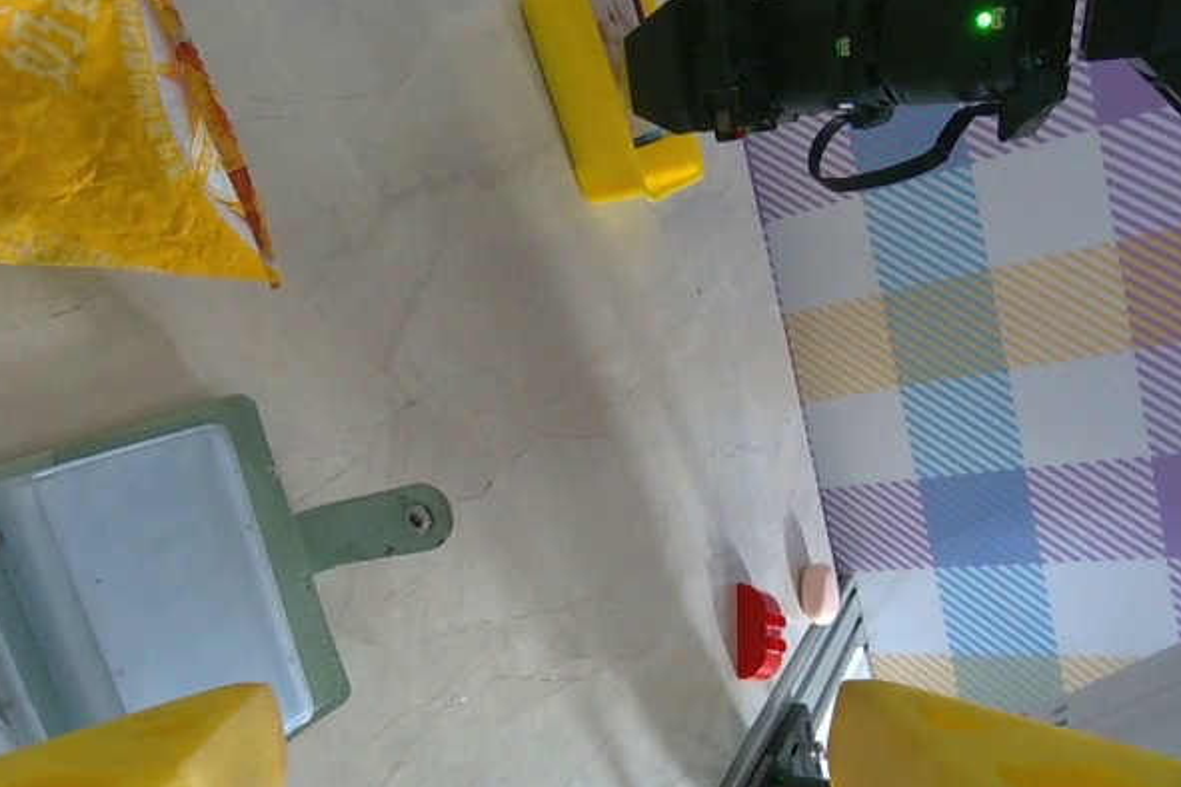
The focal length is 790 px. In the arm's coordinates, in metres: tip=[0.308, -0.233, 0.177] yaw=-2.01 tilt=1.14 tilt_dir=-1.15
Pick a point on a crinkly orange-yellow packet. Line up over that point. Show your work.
Crinkly orange-yellow packet: pixel (76, 136)
Where the gripper would land: (8, 704)
Error right in the picture ~ -0.027 m, ignoring height (the point only appears right of the landing spot because of the viewpoint)
Error up in the picture ~ 0.113 m
Picture right, in the arm's axes = (cos(yaw), sin(yaw)) = (cos(-2.01), sin(-2.01)) = (-0.425, -0.905)
Picture up, in the arm's axes = (-sin(yaw), cos(yaw)) = (0.905, -0.425)
Move = error right * picture right + error up * picture up = -0.027 * (-0.425, -0.905) + 0.113 * (0.905, -0.425) = (0.114, -0.024) m
Goal = tip + move = (0.308, -0.233) + (0.114, -0.024) = (0.422, -0.257) m
Distance to move = sqrt(0.114**2 + (-0.024)**2) = 0.116 m
Lined up before the move (within 0.02 m)? 0.116 >= 0.02, so no
